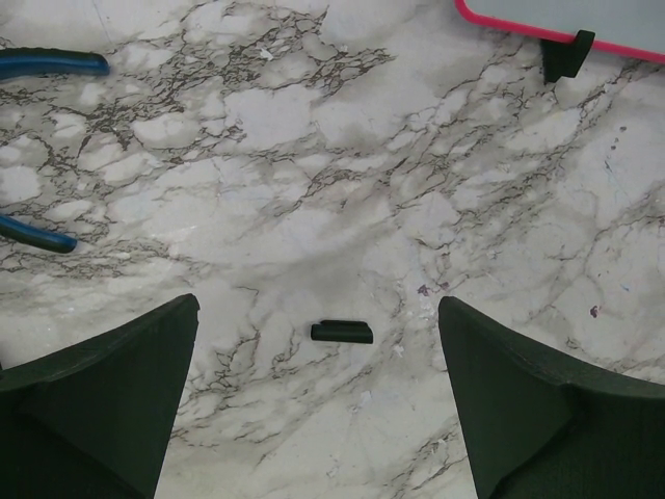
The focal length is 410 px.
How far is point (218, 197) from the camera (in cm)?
26.5
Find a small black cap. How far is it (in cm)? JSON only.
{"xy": [342, 331], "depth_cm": 27.4}
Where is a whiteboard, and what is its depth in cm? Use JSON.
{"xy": [582, 16], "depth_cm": 28.6}
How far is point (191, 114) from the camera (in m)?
0.26
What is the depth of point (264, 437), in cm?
26.9
